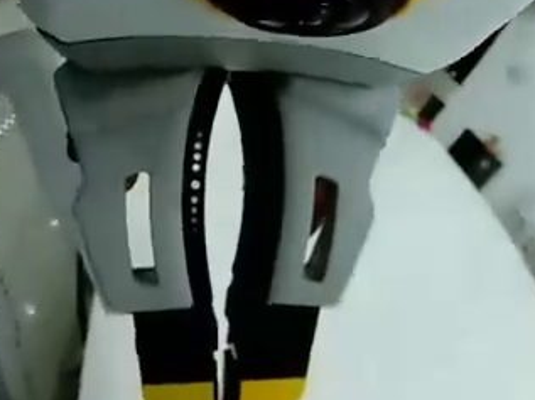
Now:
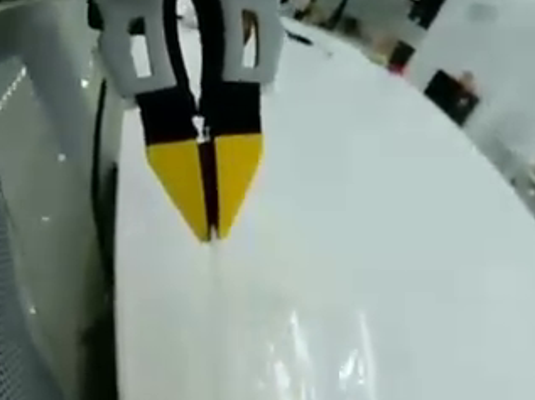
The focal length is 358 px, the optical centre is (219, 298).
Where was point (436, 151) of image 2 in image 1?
[452, 221]
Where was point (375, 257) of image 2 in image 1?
[369, 351]
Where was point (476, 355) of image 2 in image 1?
out of view
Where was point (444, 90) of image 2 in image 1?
[468, 150]
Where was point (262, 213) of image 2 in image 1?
hidden
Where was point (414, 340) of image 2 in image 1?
out of view
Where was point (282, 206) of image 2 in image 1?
hidden
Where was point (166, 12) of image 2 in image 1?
moved
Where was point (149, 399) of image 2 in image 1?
out of view
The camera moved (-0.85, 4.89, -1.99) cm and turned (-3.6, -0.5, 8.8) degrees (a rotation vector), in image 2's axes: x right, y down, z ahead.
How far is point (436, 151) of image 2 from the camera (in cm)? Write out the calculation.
In image 1: (452, 221)
Lens distortion: too large to triangulate
Estimated depth ~ 67.7 cm
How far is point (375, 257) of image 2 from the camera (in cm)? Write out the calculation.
In image 1: (369, 351)
Lens distortion: too large to triangulate
Estimated depth ~ 33.2 cm
